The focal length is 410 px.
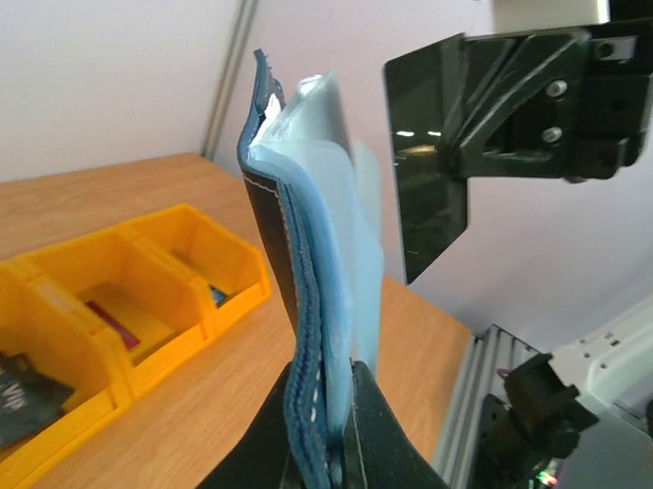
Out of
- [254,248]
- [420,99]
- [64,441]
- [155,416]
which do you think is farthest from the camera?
[254,248]

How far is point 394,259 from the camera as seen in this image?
0.83 m

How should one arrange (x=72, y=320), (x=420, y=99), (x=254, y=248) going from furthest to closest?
(x=254, y=248), (x=72, y=320), (x=420, y=99)

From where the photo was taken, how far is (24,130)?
1.921ft

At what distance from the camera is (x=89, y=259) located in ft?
1.54

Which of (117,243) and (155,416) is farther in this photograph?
(117,243)

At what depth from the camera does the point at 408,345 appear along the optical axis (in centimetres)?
65.4

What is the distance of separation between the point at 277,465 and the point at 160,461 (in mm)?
383

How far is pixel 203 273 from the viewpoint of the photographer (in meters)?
0.60

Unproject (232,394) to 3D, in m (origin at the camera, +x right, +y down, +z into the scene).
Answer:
(-0.104, 0.167, 0.459)

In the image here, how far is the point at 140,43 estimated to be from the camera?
670 mm

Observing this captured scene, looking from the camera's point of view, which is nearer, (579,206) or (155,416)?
(155,416)

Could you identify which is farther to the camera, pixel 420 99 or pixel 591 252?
pixel 591 252

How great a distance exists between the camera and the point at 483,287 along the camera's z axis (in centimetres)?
78.0

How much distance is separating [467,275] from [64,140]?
28.95 inches

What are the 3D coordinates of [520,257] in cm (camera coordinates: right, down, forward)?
(34.6, 2.3, 73.6)

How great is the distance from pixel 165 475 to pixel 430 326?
0.49m

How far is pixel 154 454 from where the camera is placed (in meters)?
0.38

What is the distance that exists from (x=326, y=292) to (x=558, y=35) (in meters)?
0.17

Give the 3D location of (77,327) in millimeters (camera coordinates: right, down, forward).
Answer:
(-219, 73, 359)

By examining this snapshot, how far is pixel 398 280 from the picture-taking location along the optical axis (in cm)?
83.3

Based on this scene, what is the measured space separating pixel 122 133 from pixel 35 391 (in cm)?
50.8

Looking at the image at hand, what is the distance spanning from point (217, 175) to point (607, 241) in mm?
736
